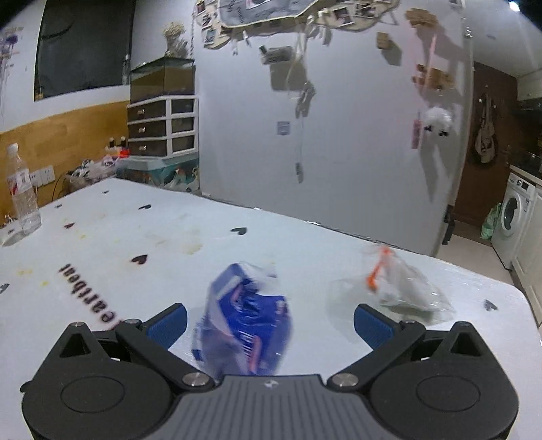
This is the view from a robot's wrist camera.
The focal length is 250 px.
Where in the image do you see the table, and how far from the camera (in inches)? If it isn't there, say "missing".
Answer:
(305, 237), 16.1 inches
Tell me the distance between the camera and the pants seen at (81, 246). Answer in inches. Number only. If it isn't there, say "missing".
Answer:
missing
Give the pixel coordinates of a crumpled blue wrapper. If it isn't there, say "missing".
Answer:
(242, 318)
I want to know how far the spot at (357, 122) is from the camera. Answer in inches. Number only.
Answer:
30.0
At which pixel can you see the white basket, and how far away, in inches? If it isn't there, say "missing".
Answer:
missing
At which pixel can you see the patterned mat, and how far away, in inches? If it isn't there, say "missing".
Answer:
missing
